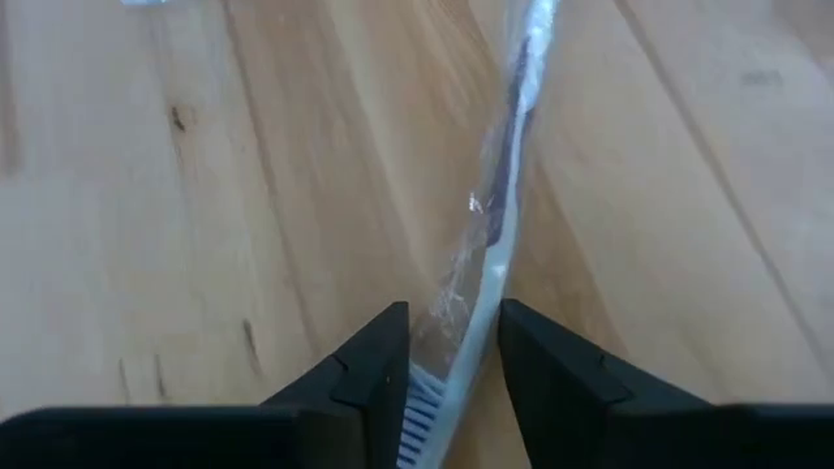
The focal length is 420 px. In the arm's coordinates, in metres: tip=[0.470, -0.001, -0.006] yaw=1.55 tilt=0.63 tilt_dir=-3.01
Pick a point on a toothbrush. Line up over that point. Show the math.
Toothbrush: at (502, 249)
Spot straight below the gripper: (458, 311)
Error right in the image: about 0.012 m
Error up in the image: about 0.017 m
Image right, in the arm's axes = (cos(yaw), sin(yaw)) = (cos(1.55), sin(1.55)) = (0.021, 1.000)
Image up, in the arm's axes = (-sin(yaw), cos(yaw)) = (-1.000, 0.021)
Move = error right * image right + error up * image up = 0.012 * (0.021, 1.000) + 0.017 * (-1.000, 0.021) = (-0.017, 0.012) m
Target = tip + move = (0.470, -0.001) + (-0.017, 0.012) = (0.453, 0.011) m
Length of the move = sqrt((-0.017)^2 + 0.012^2) = 0.021 m
Lined up before moving (within 0.02 m)? 0.021 >= 0.02, so no
